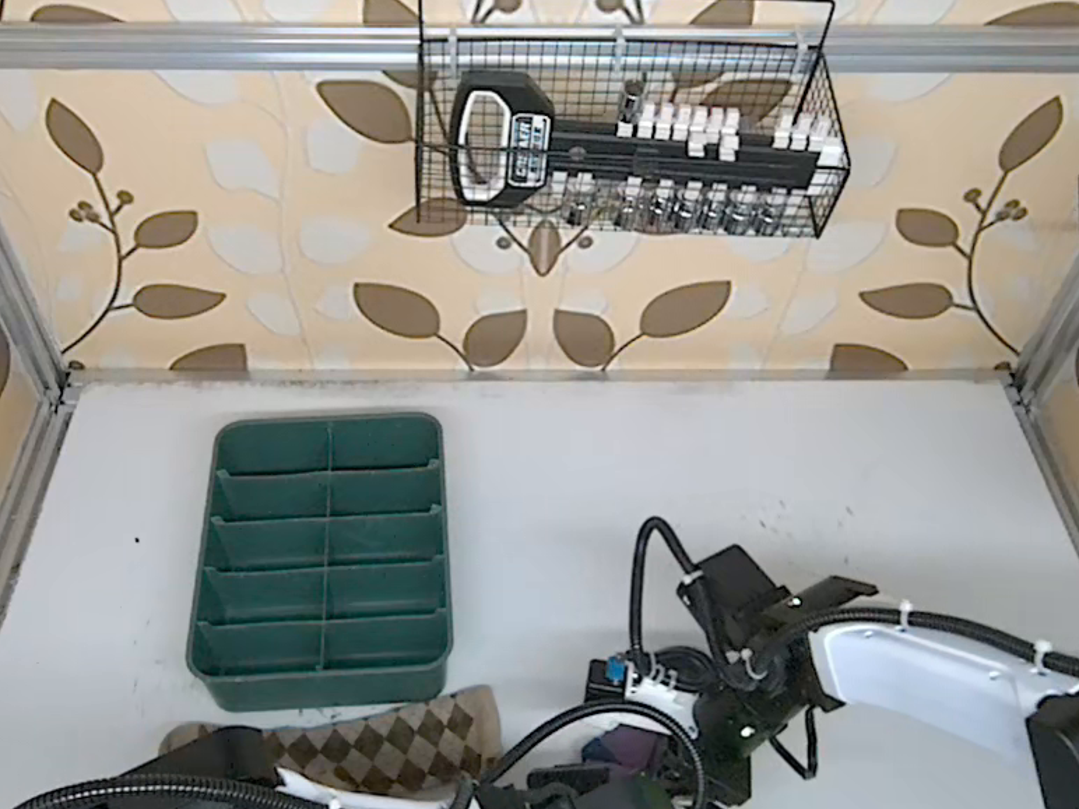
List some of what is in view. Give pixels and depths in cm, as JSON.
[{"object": "green plastic divided tray", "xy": [322, 577], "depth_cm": 97.2}, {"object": "black white tool in basket", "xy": [691, 166], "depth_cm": 84.2}]
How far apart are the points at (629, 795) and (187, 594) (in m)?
0.472
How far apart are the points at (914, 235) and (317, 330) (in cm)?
67.3
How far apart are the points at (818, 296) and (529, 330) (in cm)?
33.2
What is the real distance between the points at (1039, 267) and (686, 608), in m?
0.658
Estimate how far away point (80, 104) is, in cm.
99.8
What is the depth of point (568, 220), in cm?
90.3
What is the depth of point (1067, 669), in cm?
53.2
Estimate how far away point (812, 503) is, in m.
1.108
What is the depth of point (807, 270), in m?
1.142
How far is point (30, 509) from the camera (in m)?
1.133
